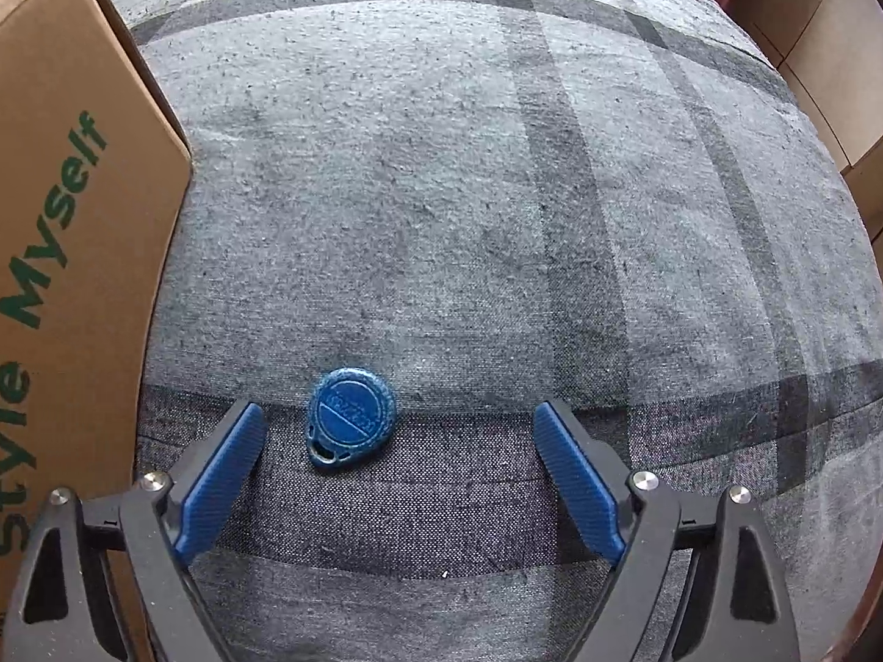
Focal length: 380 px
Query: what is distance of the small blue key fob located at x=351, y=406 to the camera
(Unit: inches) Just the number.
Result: 4.3
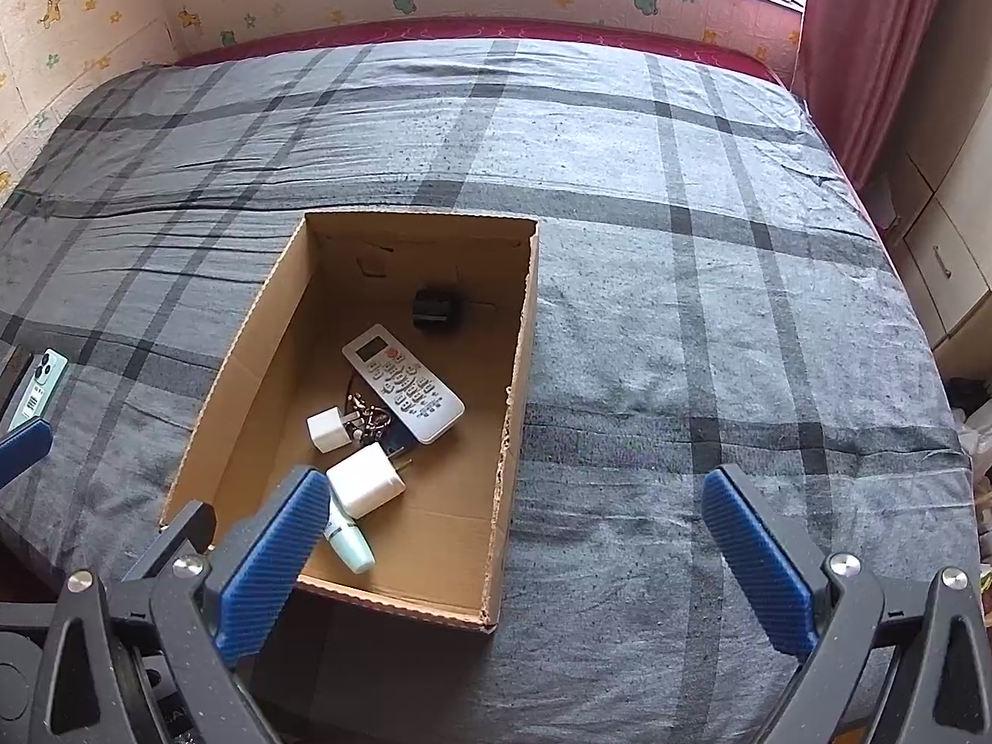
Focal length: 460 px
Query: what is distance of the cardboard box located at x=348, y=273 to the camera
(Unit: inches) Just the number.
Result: 16.9
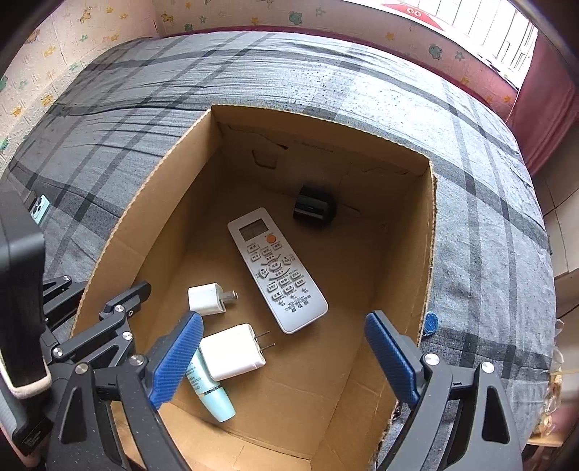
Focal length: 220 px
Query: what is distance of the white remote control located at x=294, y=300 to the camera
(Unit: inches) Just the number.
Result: 7.8
